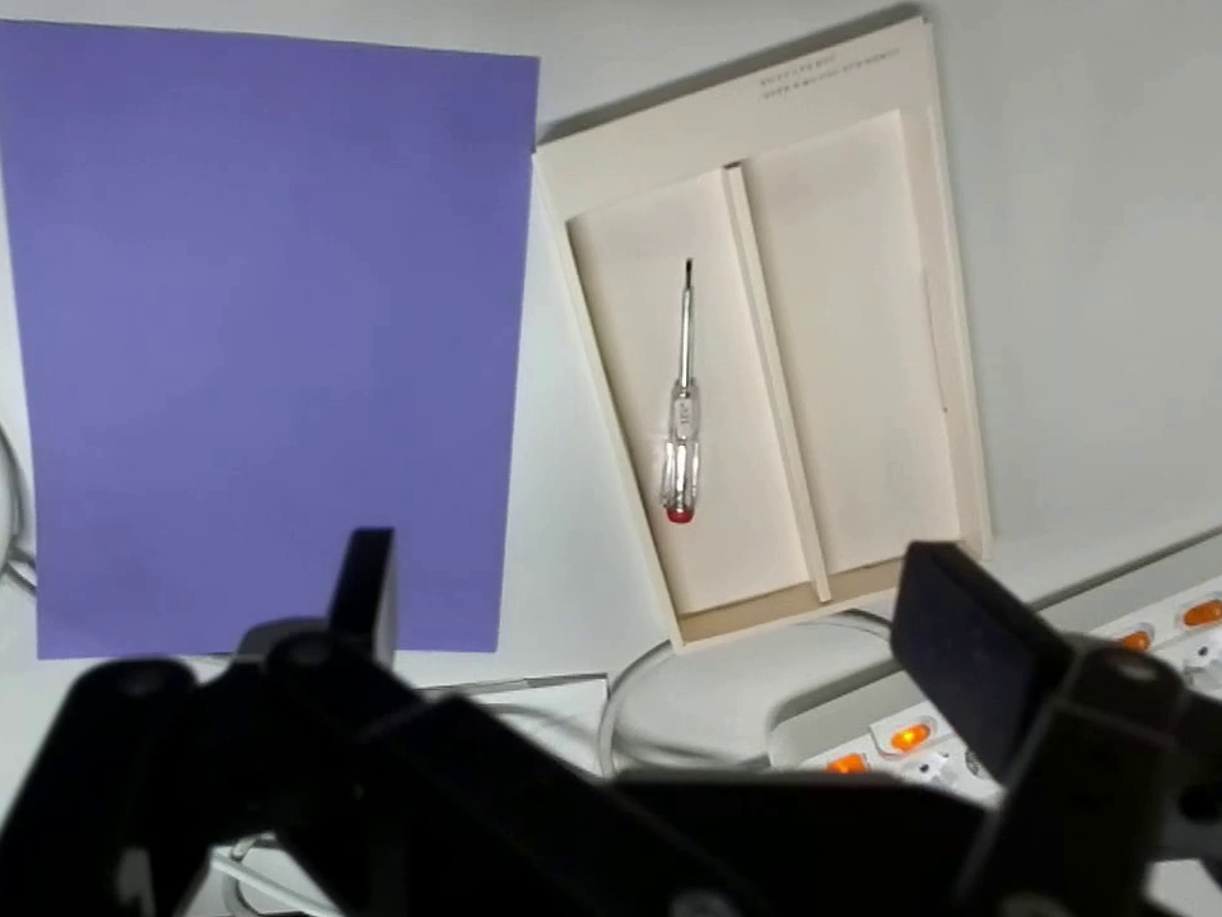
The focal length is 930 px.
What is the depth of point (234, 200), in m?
0.464
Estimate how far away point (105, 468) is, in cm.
50.9
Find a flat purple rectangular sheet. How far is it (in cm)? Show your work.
Pixel: (269, 333)
Edges: (19, 340), (518, 340)
Size in the image = 518 - 19 = 499 px
Physical size ≈ 25.9 cm
Depth = focal length × physical size / size in the image = 930 × 25.9 / 499 = 48.3 cm
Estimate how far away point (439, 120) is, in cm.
45.3
